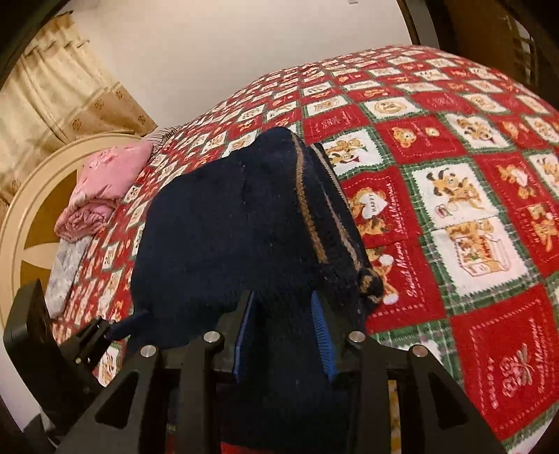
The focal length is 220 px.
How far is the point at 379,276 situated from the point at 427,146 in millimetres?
168

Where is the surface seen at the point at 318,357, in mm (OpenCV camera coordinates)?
(19, 61, 99)

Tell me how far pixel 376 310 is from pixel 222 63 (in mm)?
1922

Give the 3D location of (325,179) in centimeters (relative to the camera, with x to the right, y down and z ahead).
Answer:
(3.9, -5.4, 18.2)

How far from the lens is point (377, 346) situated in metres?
0.067

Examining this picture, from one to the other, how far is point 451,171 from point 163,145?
4.272 ft

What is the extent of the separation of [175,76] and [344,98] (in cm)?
177.9

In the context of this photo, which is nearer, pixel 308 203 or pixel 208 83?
pixel 308 203

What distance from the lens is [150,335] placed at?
0.163 m

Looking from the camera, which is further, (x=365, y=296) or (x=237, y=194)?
(x=237, y=194)

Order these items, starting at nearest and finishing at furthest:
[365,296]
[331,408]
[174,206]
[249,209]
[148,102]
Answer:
[331,408], [365,296], [249,209], [174,206], [148,102]

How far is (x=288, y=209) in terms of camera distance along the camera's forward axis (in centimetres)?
14.2

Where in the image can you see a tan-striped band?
[306, 210]

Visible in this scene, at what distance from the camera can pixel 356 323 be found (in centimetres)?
11.0

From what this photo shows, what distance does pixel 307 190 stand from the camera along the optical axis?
147mm

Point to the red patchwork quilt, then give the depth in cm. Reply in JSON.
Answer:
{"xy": [454, 196], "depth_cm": 13.9}

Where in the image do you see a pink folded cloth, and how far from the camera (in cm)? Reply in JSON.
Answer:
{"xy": [105, 182], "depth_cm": 64.0}

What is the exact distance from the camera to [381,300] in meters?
0.125

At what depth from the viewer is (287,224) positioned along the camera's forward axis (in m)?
0.138

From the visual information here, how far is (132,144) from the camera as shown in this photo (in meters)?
0.891
